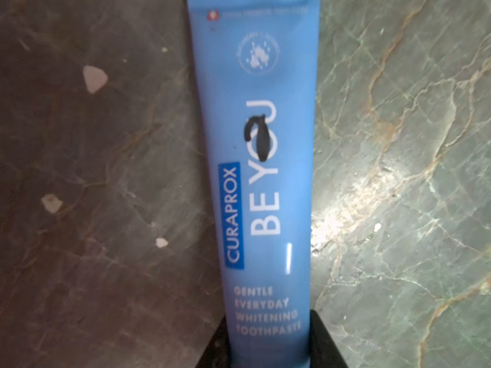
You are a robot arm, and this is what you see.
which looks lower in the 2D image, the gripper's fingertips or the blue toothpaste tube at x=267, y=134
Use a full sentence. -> The gripper's fingertips are lower in the 2D image.
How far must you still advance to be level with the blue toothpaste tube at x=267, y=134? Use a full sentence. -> The approach depth from the fingertips to the blue toothpaste tube at x=267, y=134 is about 0.007 m.
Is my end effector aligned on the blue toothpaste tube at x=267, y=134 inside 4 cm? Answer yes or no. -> No.
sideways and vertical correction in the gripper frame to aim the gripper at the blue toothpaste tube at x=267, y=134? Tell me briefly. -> You'd move 0.001 m to the left and 0.073 m up.
